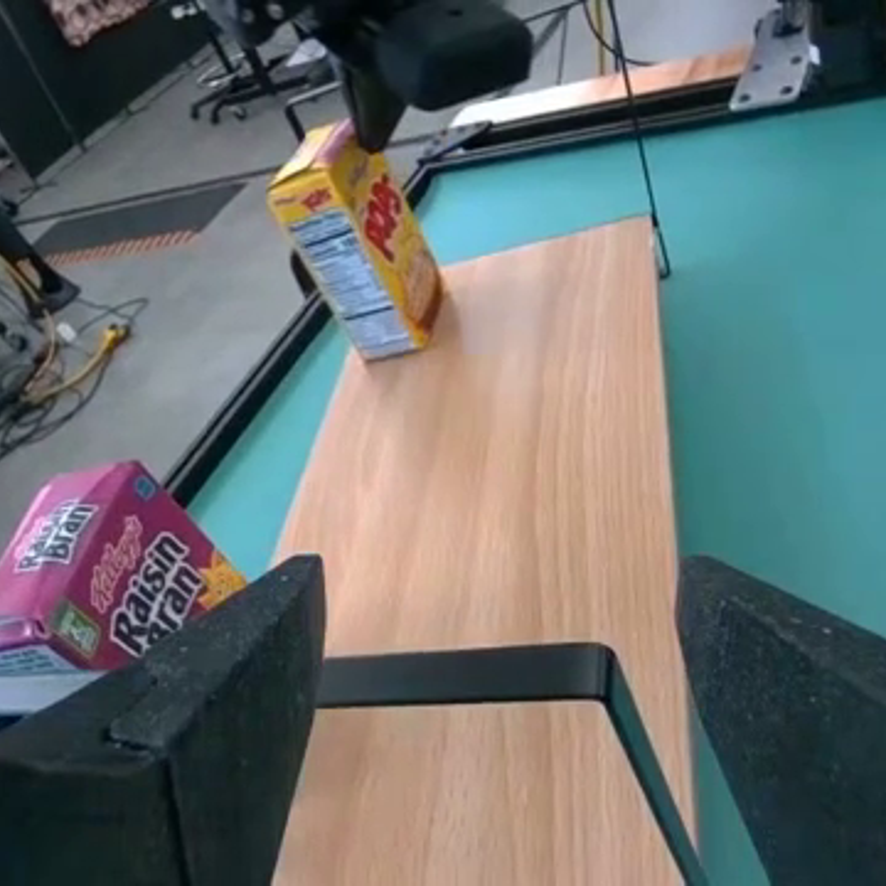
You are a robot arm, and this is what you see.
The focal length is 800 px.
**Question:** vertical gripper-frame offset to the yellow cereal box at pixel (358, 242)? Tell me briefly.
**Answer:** A correction of 1.4 cm up.

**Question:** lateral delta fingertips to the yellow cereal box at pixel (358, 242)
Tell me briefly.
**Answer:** Looks like 5.1 cm left.

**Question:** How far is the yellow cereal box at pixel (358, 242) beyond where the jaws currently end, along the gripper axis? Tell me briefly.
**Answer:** 34.9 cm more.

